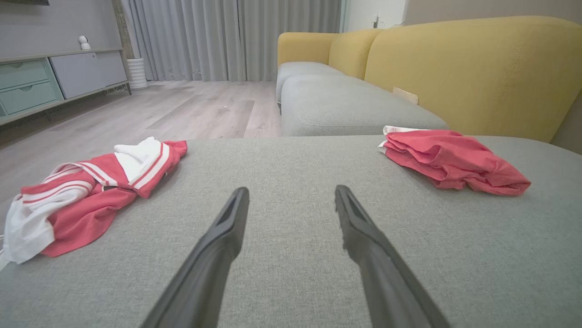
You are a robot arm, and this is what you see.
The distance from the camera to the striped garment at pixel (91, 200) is 262mm.
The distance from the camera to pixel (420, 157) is 319mm.
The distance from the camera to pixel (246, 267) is 216mm.
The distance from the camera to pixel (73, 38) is 2159mm.
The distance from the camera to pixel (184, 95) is 2594mm.
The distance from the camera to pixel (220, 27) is 3241mm.
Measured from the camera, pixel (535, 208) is 285mm away.
